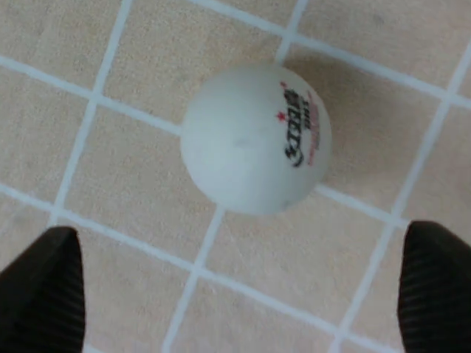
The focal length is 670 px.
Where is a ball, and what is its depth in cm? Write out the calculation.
Position in the image: (256, 121)
Edge pixels: (180, 139), (331, 139)
Size in pixels = 331 − 180 = 151 px
Actual size ≈ 3.8 cm
Distance from the camera = focal length × actual size / size in pixels = 670 × 3.8 / 151 = 16.9 cm
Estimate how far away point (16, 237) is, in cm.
21.5
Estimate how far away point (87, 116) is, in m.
0.205
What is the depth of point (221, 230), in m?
0.206
